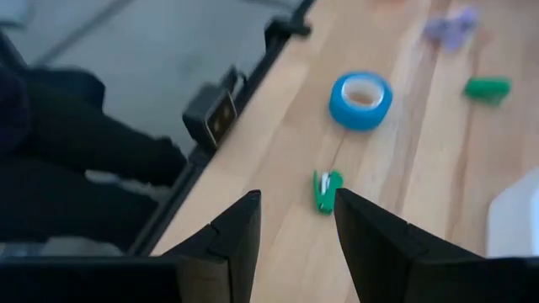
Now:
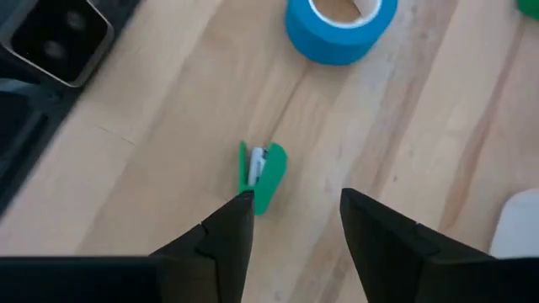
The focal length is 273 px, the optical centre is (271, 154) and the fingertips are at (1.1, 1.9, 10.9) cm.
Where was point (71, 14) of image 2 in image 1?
[226, 110]
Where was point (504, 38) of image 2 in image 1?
[463, 111]
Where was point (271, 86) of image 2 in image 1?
[326, 142]
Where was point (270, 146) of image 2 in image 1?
[332, 173]
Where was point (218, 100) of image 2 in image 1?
[296, 152]
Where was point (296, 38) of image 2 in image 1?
[337, 116]
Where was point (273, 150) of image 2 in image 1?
[333, 176]
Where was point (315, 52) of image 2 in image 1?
[350, 122]
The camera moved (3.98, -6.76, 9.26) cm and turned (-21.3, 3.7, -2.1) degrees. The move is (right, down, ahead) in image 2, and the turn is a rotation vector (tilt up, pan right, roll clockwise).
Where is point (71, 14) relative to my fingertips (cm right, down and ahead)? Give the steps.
Match in image 1: (226, 110)
Lens distortion: small
Corrected for the turn = (226, 110) rotated by (21.3, -3.7, 2.1) degrees = (203, -10)
Parallax in x = 203 − 71 = 132 px
Pixels from centre = 203 − 271 = -68 px
Depth = (focal length × move right − pixels from centre × move ahead) ÷ parallax = (273 × 3.98 − (-68) × 9.26) ÷ 132 = (1086.54 − (-629.68)) ÷ 132 = 1716.22 ÷ 132 = 13.0 cm
Right of the camera ≈ -9.7 cm
Down from the camera ≈ -6.7 cm
Offset = (right, down, depth) − fingertips = (-9.7, -6.7, 13.0) − (1.1, 1.9, 10.9) = (-10.8, -8.6, 2.1) cm
Between the fingers? no
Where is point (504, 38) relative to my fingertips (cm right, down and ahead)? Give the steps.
Match in image 1: (463, 111)
Lens distortion: small
Corrected for the turn = (463, 111) rotated by (21.3, -3.7, 2.1) degrees = (464, 8)
Parallax in x = 464 − 504 = -40 px
Pixels from centre = 464 − 271 = 193 px
Depth = (focal length × move right − pixels from centre × move ahead) ÷ parallax = (273 × 3.98 − 193 × 9.26) ÷ (-40) = (1086.54 − 1787.18) ÷ (-40) = -700.64 ÷ (-40) = 17.5 cm
Right of the camera ≈ 15.2 cm
Down from the camera ≈ -7.5 cm
Offset = (right, down, depth) − fingertips = (15.2, -7.5, 17.5) − (1.1, 1.9, 10.9) = (14.1, -9.4, 6.6) cm
Between the fingers? no
